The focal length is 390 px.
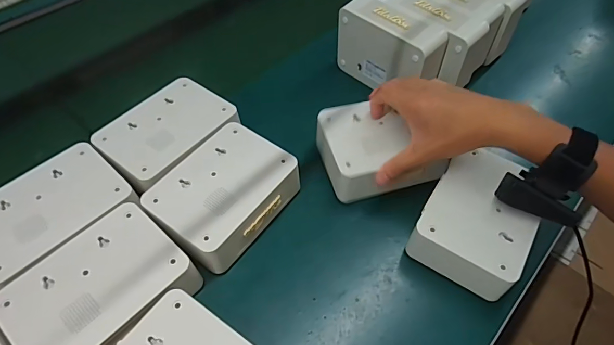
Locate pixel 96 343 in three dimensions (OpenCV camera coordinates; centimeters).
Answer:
(-16.8, 13.8, 31.7)

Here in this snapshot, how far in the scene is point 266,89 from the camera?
0.61 metres

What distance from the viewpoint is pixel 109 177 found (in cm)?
41.3

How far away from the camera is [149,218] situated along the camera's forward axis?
385 millimetres

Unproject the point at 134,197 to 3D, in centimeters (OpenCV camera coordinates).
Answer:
(-17.3, 2.6, 39.9)

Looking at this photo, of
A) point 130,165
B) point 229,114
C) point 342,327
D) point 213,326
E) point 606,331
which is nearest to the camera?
point 213,326

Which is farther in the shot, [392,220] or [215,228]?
[392,220]

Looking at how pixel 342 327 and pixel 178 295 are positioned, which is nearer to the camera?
pixel 178 295

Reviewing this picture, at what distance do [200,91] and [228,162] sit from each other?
0.12 meters

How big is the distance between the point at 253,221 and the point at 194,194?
0.07 meters

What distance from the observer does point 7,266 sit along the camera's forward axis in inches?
14.10

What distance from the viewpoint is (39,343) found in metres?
0.32

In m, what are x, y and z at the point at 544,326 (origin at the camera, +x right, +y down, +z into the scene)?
(0.446, 0.289, 0.701)

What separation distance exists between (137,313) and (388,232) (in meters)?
0.26

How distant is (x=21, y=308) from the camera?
0.33 meters

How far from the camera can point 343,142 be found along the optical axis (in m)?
0.44

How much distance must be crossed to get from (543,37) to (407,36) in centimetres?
81.5

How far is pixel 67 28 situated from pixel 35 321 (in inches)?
22.62

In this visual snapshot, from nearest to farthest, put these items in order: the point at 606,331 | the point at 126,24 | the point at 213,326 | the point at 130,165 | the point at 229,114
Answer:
1. the point at 213,326
2. the point at 130,165
3. the point at 229,114
4. the point at 606,331
5. the point at 126,24

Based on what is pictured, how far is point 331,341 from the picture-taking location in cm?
36.7

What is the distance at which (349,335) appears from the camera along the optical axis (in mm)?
369

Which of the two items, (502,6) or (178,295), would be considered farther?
(502,6)

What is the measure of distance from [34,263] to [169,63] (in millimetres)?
384
